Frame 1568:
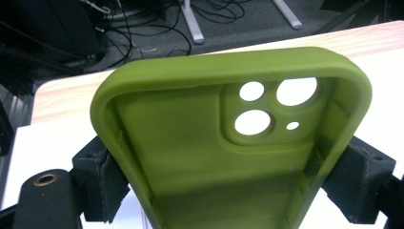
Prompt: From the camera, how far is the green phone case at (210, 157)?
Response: About 7.9 cm.

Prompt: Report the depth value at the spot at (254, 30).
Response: About 147.6 cm.

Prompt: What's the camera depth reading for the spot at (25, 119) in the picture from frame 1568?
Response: About 105.9 cm.

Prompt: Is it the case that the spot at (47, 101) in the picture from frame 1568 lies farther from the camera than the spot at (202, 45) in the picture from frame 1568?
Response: No.

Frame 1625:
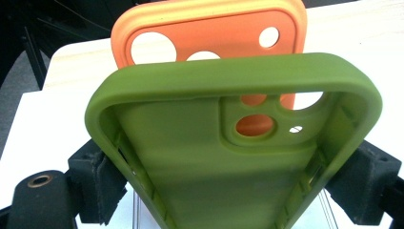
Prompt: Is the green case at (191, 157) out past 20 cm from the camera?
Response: No.

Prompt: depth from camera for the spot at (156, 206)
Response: About 9.0 cm.

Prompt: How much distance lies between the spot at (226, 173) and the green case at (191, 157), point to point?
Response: About 1.7 cm.

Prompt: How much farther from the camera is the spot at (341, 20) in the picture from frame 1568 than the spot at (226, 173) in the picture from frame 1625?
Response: 118.7 cm.

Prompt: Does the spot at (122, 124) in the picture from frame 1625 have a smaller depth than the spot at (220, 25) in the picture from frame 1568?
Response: Yes.

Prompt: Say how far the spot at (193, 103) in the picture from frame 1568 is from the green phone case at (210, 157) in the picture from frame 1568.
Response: About 2.5 cm.

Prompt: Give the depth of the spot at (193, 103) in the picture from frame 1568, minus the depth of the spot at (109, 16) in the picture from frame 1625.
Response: -106.6 cm.

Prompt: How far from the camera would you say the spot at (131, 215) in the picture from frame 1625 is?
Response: About 17.7 cm.

